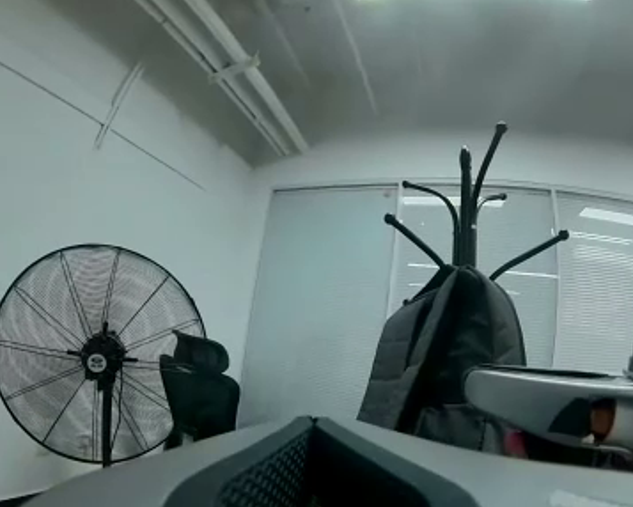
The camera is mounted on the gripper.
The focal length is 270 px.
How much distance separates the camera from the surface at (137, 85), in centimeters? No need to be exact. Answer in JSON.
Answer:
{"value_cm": 135}
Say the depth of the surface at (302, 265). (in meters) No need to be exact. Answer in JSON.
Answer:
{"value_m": 2.03}
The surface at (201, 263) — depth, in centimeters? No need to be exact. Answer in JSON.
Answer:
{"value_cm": 187}
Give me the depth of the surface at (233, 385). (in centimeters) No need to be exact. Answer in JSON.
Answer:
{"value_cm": 100}
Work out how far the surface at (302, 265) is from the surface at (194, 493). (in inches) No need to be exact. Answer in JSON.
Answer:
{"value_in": 78}
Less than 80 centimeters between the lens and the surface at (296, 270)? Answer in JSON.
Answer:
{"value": false}
